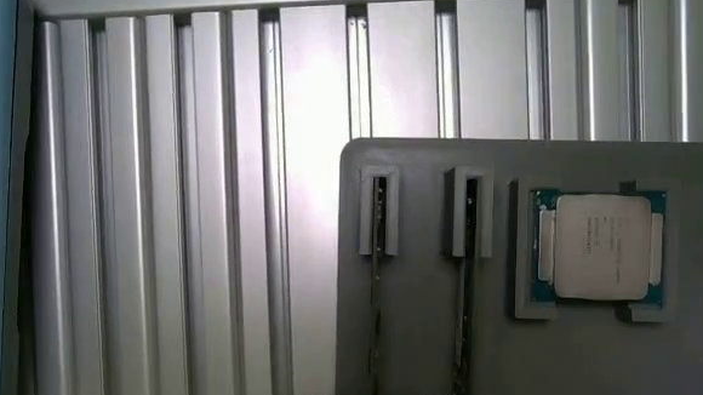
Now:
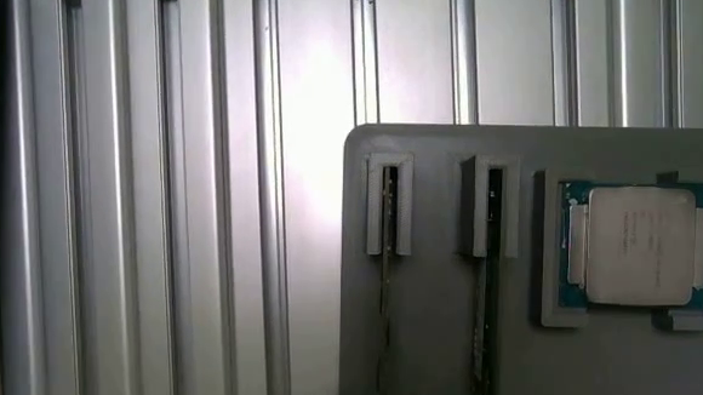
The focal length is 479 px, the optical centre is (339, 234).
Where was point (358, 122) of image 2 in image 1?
[352, 136]
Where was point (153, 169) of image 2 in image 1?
[169, 178]
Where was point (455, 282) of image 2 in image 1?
[439, 280]
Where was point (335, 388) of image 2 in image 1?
[332, 374]
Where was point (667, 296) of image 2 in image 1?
[626, 291]
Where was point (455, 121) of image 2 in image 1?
[439, 135]
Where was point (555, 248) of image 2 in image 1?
[527, 249]
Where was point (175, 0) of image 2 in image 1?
[189, 26]
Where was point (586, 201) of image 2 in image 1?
[554, 207]
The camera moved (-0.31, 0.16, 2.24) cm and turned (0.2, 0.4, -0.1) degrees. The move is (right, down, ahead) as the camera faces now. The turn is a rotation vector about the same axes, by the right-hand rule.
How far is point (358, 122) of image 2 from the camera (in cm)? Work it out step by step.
In image 1: (352, 136)
Lens distortion: small
Without the rotation = (352, 136) rotated by (-0.2, -0.4, 0.1) degrees = (349, 138)
Parallax in y = 138 - 122 = 16 px
Pixels from centre = 138 - 234 = -96 px
Depth = (focal length * move down - pixels from centre * move ahead) / parallax = (479 * 0.16 - (-96) * 2.24) / 16 = (76.64 - (-215.04)) / 16 = 291.68 / 16 = 18.2 cm
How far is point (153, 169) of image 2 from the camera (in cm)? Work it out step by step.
In image 1: (169, 178)
Lens distortion: small
Without the rotation = (169, 178) rotated by (-0.2, -0.4, 0.1) degrees = (165, 179)
Parallax in x = 165 - 153 = 12 px
Pixels from centre = 165 - 339 = -174 px
Depth = (focal length * move right - pixels from centre * move ahead) / parallax = (479 * (-0.31) - (-174) * 2.24) / 12 = (-148.49 - (-389.76)) / 12 = 241.27 / 12 = 20.1 cm
